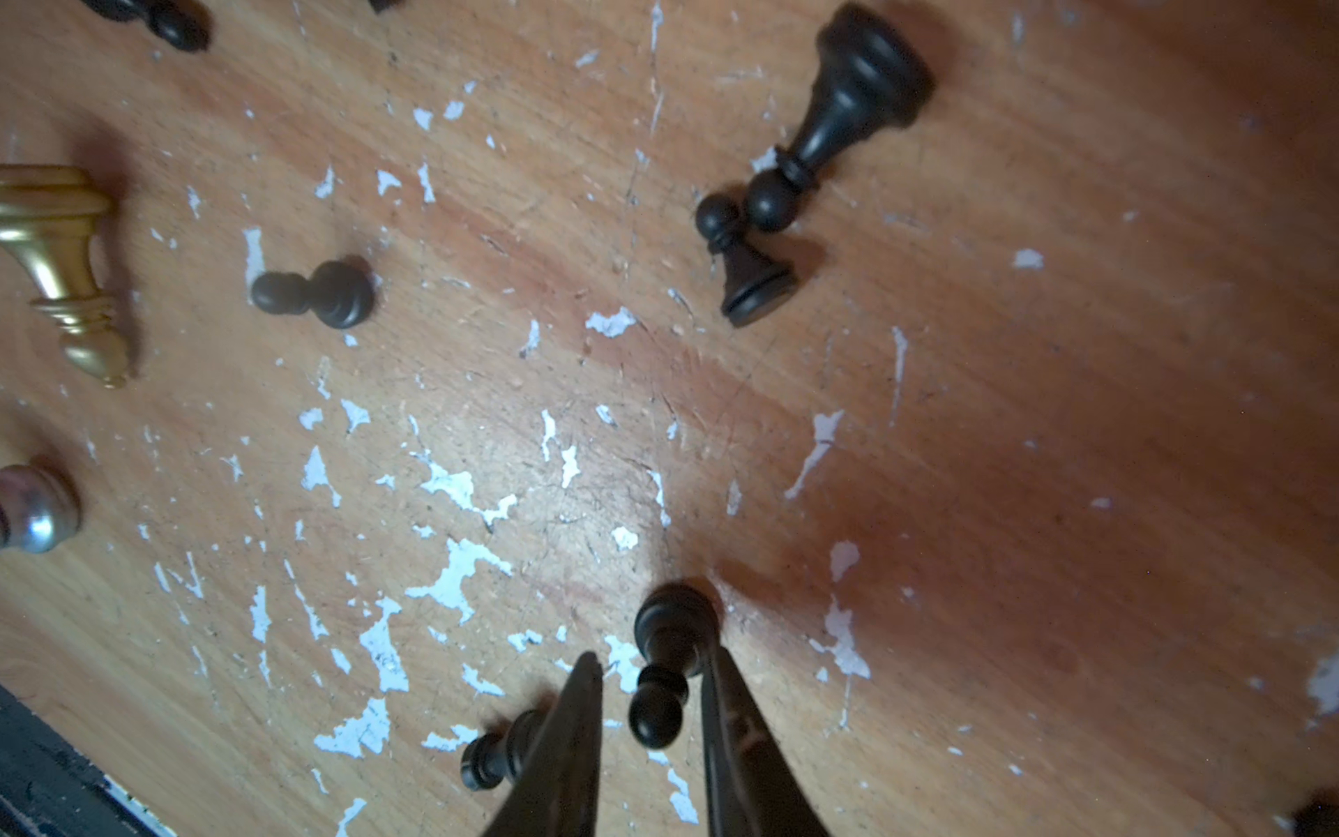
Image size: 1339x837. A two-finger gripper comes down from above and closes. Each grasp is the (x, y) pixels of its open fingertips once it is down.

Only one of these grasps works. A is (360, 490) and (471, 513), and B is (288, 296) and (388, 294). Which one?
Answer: B

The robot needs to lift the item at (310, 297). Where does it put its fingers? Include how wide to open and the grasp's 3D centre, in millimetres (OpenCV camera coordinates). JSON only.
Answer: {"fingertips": [[273, 258], [399, 326]], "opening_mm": 39, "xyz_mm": [-80, -27, 117]}

